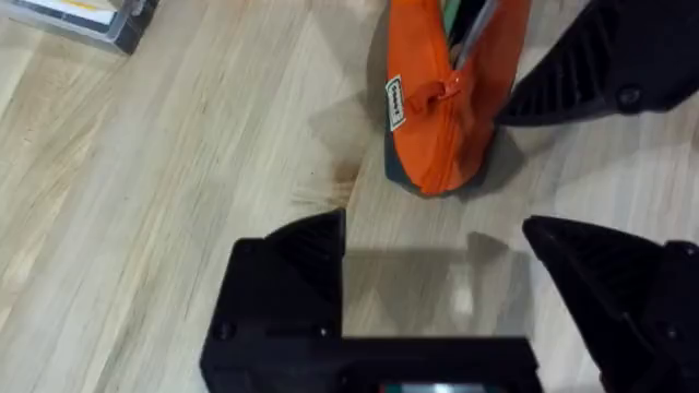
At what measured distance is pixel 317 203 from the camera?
32.5cm

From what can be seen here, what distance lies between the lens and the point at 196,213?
1.080 feet

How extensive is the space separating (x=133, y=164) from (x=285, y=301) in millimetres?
279

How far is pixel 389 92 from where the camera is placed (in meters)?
0.30

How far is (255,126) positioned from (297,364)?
0.27m

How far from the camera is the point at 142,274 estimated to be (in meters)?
0.32

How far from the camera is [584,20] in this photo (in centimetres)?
14.5

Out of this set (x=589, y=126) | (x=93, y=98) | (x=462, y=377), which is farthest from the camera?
(x=93, y=98)

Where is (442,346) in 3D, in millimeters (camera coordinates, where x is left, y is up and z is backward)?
(-24, -36, -99)

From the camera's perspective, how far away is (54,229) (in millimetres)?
333

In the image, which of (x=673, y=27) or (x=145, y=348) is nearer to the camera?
(x=673, y=27)

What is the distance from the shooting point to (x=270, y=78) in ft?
1.15

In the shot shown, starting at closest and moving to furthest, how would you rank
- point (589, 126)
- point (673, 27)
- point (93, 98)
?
1. point (673, 27)
2. point (589, 126)
3. point (93, 98)

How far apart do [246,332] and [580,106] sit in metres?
0.14

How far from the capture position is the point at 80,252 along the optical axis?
1.075ft

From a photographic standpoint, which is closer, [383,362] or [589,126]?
[383,362]

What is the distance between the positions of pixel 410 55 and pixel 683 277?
0.20 meters

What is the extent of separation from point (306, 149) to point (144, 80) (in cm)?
16.2

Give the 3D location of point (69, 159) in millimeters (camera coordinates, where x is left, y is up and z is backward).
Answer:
(240, 35, -345)

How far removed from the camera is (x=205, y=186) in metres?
0.33

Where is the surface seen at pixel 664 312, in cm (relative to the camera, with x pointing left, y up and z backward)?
(-10.3, -3.6, -12.8)

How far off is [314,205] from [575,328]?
21.8 cm

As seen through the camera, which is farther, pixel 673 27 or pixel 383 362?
pixel 673 27
